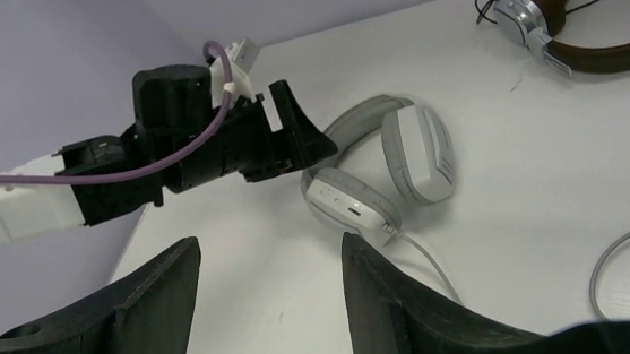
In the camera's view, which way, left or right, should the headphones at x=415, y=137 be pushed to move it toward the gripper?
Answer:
left
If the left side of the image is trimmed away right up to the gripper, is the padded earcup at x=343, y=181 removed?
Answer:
no
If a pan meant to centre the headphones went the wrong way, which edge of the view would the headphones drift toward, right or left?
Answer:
right
